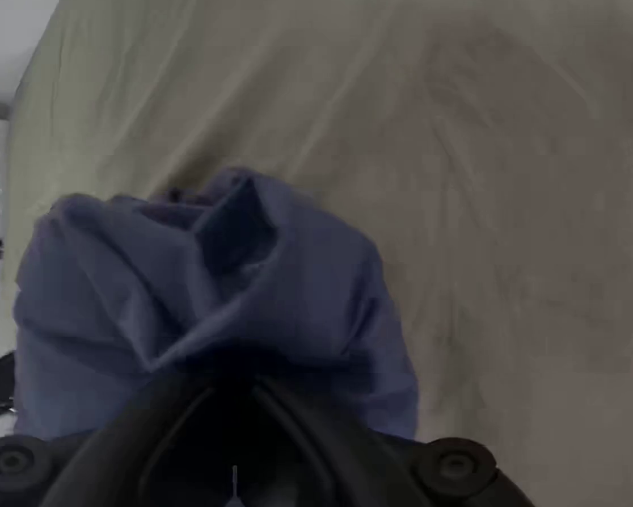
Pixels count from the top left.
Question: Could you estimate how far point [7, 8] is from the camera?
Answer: 19.3 inches

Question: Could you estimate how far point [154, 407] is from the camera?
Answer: 2.5 inches

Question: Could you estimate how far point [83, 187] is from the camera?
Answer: 8.0 inches

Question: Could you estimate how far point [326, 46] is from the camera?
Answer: 3.6 inches

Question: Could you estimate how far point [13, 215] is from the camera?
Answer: 19.1 inches

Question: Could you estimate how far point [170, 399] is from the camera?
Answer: 2.6 inches

